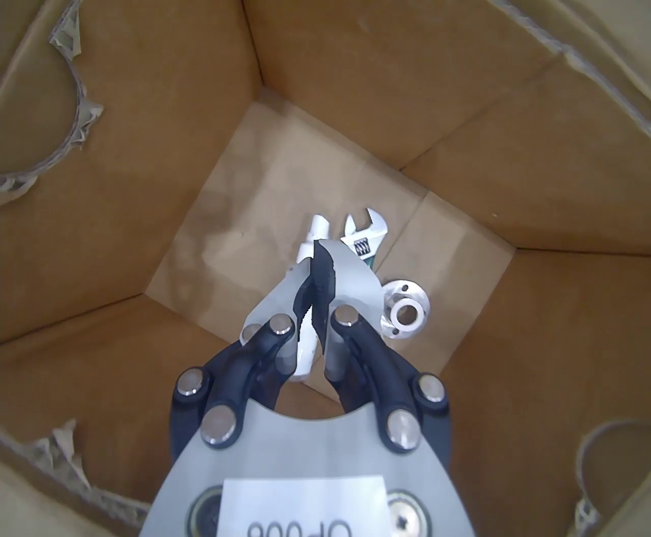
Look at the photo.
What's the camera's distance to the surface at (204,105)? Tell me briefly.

Along the camera's viewing axis, the surface at (204,105) is 16.2 cm out.

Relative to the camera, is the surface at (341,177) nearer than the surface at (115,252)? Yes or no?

No.

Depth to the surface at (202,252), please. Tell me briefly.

The camera sees the surface at (202,252) at a depth of 22.9 cm.

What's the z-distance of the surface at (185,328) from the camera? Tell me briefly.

From the lens, the surface at (185,328) is about 21.8 cm away.

